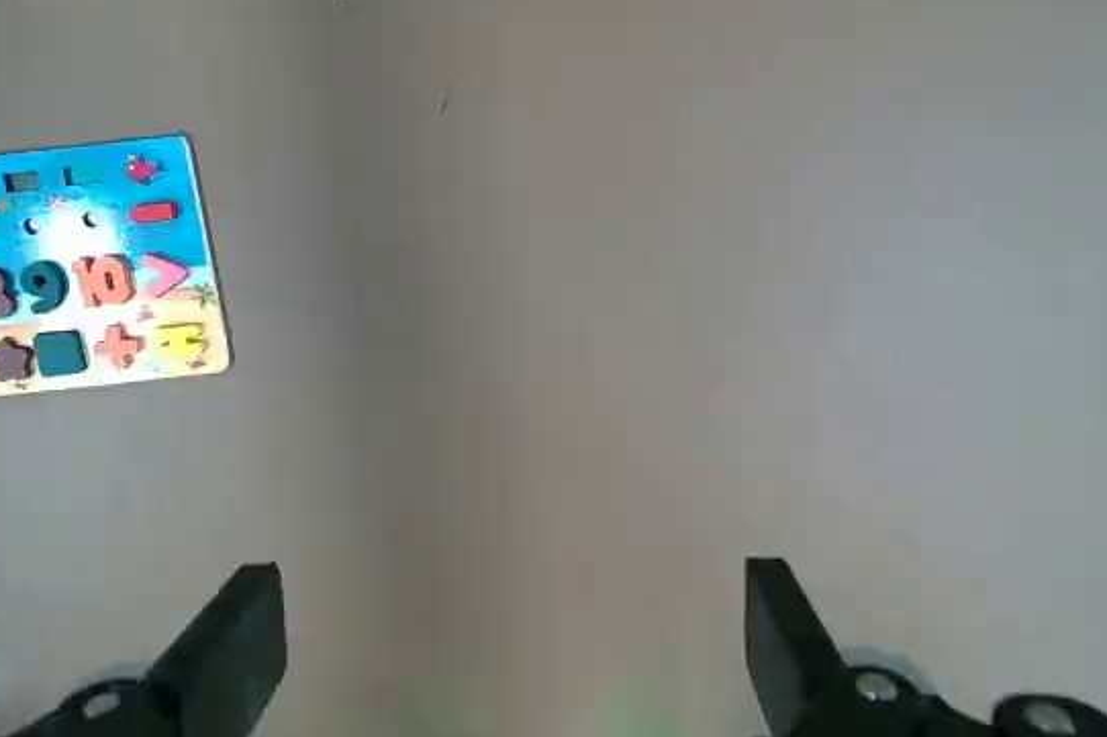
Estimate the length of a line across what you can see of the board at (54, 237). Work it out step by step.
Actual size: about 18.0 cm
Endpoints: (45, 150), (70, 387)
Size in pixels = sqrt((70 - 45)^2 + (387 - 150)^2) = 238 px
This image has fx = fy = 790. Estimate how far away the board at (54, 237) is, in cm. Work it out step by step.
Depth = focal length * actual size / size in pixels = 790 * 18.0 / 238 = 59.7 cm
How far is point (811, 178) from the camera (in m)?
0.574
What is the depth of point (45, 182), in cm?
57.5
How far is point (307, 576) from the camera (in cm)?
63.7
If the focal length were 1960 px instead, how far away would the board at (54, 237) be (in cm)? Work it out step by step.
Depth = focal length * actual size / size in pixels = 1960 * 18.0 / 238 = 148.2 cm
